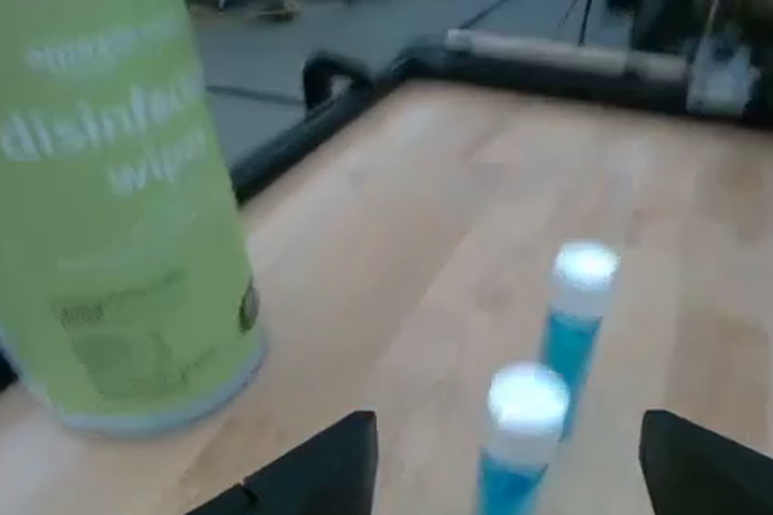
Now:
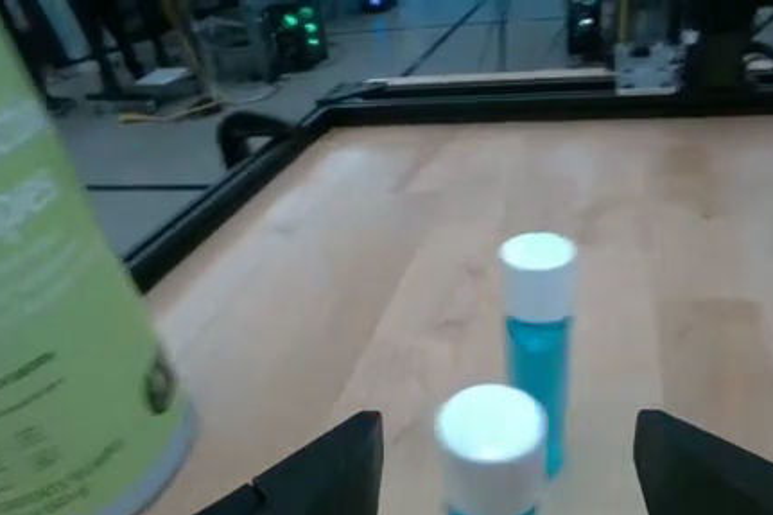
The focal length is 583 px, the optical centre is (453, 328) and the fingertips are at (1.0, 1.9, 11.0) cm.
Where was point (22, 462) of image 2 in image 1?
[146, 356]
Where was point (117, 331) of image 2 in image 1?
[226, 259]
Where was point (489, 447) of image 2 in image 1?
[522, 419]
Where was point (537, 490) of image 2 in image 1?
[549, 455]
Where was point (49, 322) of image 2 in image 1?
[183, 247]
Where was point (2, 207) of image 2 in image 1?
[171, 154]
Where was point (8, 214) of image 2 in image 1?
[173, 160]
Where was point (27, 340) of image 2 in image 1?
[164, 257]
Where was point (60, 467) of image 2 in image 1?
[171, 364]
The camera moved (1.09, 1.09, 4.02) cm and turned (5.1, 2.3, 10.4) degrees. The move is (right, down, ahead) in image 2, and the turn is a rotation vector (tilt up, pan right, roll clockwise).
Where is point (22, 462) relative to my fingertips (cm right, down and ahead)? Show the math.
Match in image 1: (146, 356)
Lens distortion: small
With the camera's turn undone = (146, 356) rotated by (-5.1, -2.3, -10.4) degrees = (127, 469)
Parallax in x = 127 − 22 = 105 px
Pixels from centre = 127 − 453 = -326 px
Depth = (focal length × move right − pixels from centre × move ahead) ÷ parallax = (583 × 1.09 − (-326) × 4.02) ÷ 105 = (635.47 − (-1310.52)) ÷ 105 = 1945.99 ÷ 105 = 18.5 cm
Right of the camera ≈ -13.9 cm
Down from the camera ≈ 4.3 cm
From the fingertips = (right, down, depth) − fingertips = (-13.9, 4.3, 18.5) − (1.0, 1.9, 11.0) = (-14.9, 2.4, 7.5) cm
Between the fingers? no
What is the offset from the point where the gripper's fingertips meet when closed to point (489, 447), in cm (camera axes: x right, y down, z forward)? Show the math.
Match in image 1: (522, 419)
Lens distortion: small
With the camera's turn undone = (522, 419) rotated by (-5.1, -2.3, -10.4) degrees = (520, 460)
Parallax in x = 520 − 489 = 31 px
Pixels from centre = 520 − 453 = 67 px
Depth = (focal length × move right − pixels from centre × move ahead) ÷ parallax = (583 × 1.09 − 67 × 4.02) ÷ 31 = (635.47 − 269.34) ÷ 31 = 366.13 ÷ 31 = 11.8 cm
Right of the camera = (x − centre x) × depth ÷ focal length = (489 − 453) × 11.8 ÷ 583 = 0.7 cm
Down from the camera = (y − centre y) × depth ÷ focal length = (447 − 328) × 11.8 ÷ 583 = 2.4 cm
From the fingertips = (right, down, depth) − fingertips = (0.7, 2.4, 11.8) − (1.0, 1.9, 11.0) = (-0.3, 0.5, 0.8) cm
Between the fingers? maybe
